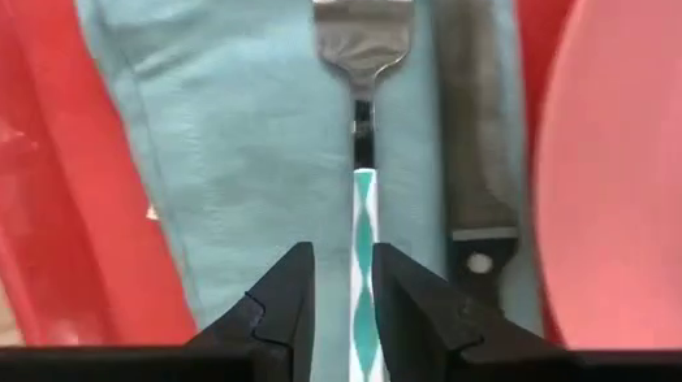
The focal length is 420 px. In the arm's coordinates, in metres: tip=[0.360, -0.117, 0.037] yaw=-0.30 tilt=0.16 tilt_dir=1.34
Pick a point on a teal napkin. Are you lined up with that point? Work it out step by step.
Teal napkin: pixel (231, 150)
Spot straight below the gripper: (341, 230)
Offset right in the picture ≈ -0.036 m
Offset up in the picture ≈ 0.026 m
Picture right, in the arm's axes = (cos(yaw), sin(yaw)) = (cos(-0.30), sin(-0.30)) = (0.955, -0.296)
Picture up, in the arm's axes = (-sin(yaw), cos(yaw)) = (0.296, 0.955)
Move = offset right * picture right + offset up * picture up = -0.036 * (0.955, -0.296) + 0.026 * (0.296, 0.955) = (-0.027, 0.035) m
Target = tip + move = (0.360, -0.117) + (-0.027, 0.035) = (0.333, -0.082) m
Distance to move = sqrt((-0.027)^2 + 0.035^2) = 0.044 m
Lined up (within 0.02 m)? 0.044 >= 0.02, so no
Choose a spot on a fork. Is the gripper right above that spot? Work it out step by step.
Fork: pixel (362, 33)
Spot straight below the gripper: (341, 230)
Offset right in the picture ≈ 0.005 m
Offset up in the picture ≈ 0.062 m
Picture right, in the arm's axes = (cos(yaw), sin(yaw)) = (cos(-0.30), sin(-0.30)) = (0.955, -0.296)
Picture up, in the arm's axes = (-sin(yaw), cos(yaw)) = (0.296, 0.955)
Move = offset right * picture right + offset up * picture up = 0.005 * (0.955, -0.296) + 0.062 * (0.296, 0.955) = (0.023, 0.058) m
Target = tip + move = (0.360, -0.117) + (0.023, 0.058) = (0.383, -0.059) m
Distance to move = sqrt(0.023^2 + 0.058^2) = 0.062 m
Lined up (within 0.02 m)? 0.062 >= 0.02, so no
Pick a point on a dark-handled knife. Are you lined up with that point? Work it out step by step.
Dark-handled knife: pixel (470, 124)
Spot straight below the gripper: (341, 230)
Offset right in the picture ≈ 0.037 m
Offset up in the picture ≈ 0.036 m
Picture right, in the arm's axes = (cos(yaw), sin(yaw)) = (cos(-0.30), sin(-0.30)) = (0.955, -0.296)
Picture up, in the arm's axes = (-sin(yaw), cos(yaw)) = (0.296, 0.955)
Move = offset right * picture right + offset up * picture up = 0.037 * (0.955, -0.296) + 0.036 * (0.296, 0.955) = (0.046, 0.023) m
Target = tip + move = (0.360, -0.117) + (0.046, 0.023) = (0.406, -0.094) m
Distance to move = sqrt(0.046^2 + 0.023^2) = 0.051 m
Lined up (within 0.02 m)? 0.051 >= 0.02, so no
